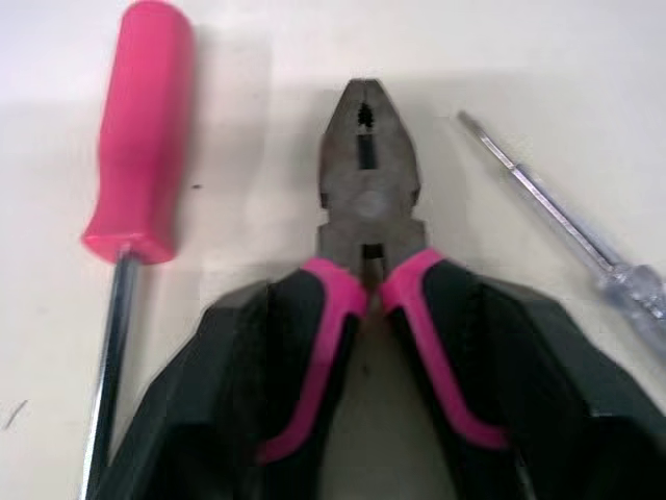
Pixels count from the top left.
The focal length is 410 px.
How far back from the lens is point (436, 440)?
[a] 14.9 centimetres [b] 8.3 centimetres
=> [b] 8.3 centimetres
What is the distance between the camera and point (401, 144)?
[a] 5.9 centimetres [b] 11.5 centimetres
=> [b] 11.5 centimetres
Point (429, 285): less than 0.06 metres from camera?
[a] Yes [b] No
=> [b] No
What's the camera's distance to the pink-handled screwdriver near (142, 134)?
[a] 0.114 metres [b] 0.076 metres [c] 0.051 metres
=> [a] 0.114 metres
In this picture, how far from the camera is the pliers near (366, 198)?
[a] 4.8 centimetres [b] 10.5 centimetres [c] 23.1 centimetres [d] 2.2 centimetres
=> [b] 10.5 centimetres
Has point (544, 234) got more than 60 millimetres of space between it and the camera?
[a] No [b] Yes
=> [b] Yes
